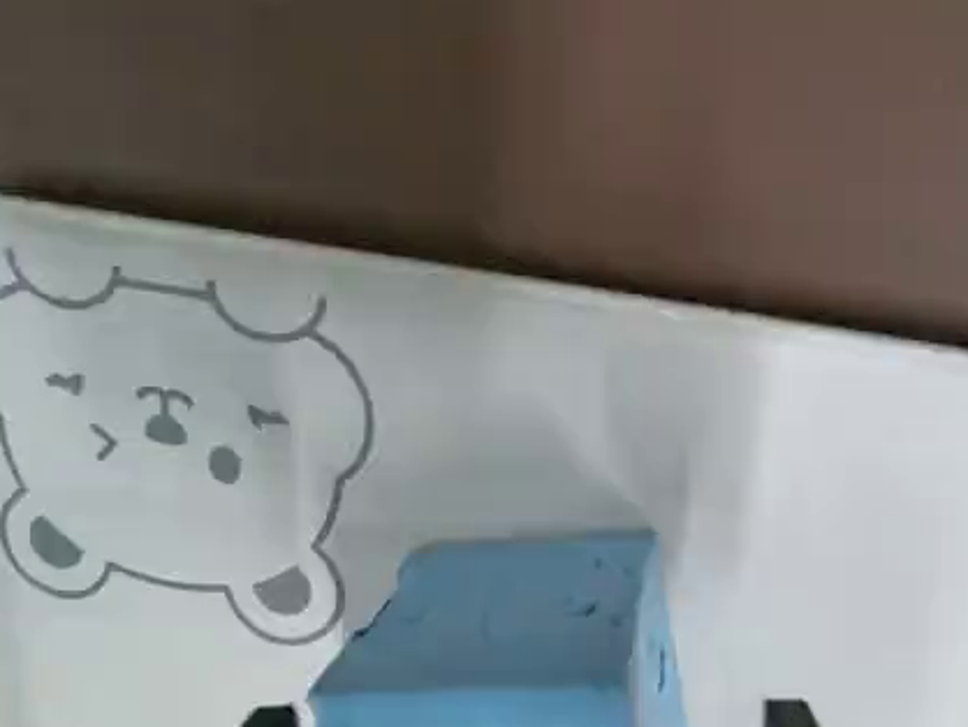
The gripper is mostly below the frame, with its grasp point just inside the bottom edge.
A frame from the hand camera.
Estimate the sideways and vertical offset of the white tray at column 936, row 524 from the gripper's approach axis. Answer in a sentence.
Aligning the claw with the white tray at column 936, row 524 in the tool frame takes 8.3 cm to the right and 2.6 cm up.

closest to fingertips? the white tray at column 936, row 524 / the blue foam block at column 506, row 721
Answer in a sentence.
Among the white tray at column 936, row 524 and the blue foam block at column 506, row 721, the end effector's fingertips are closer to the blue foam block.

